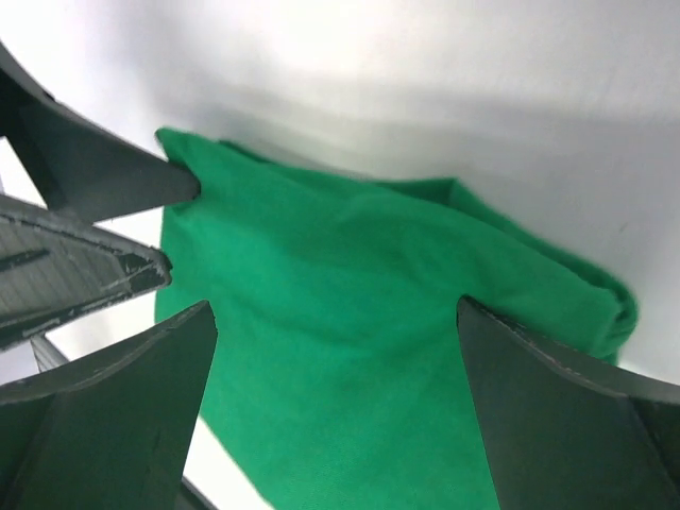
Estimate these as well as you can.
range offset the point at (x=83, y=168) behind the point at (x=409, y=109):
3.8 centimeters
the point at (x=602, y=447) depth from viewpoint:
6.7 centimeters
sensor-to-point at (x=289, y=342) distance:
23.7 centimeters
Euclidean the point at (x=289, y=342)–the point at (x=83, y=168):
14.3 centimeters
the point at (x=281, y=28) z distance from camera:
20.5 centimeters
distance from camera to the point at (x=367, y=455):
22.3 centimeters
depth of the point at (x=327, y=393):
23.1 centimeters
